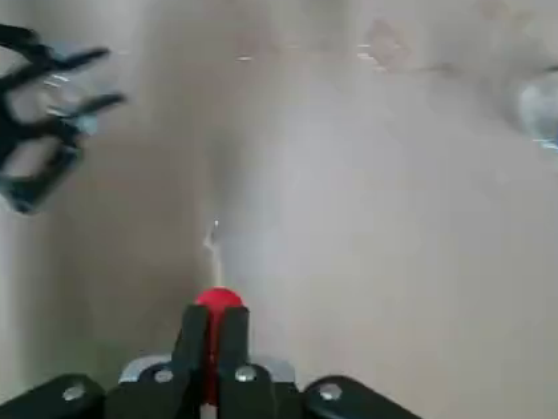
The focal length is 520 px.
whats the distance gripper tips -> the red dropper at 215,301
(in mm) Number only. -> 9
